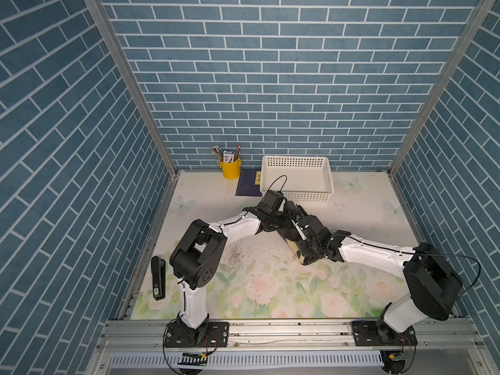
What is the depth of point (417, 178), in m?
1.06
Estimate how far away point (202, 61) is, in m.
0.85
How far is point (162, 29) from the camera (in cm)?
76.7
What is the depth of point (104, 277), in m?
0.76
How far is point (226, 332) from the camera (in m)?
0.75
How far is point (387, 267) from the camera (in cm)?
51.8
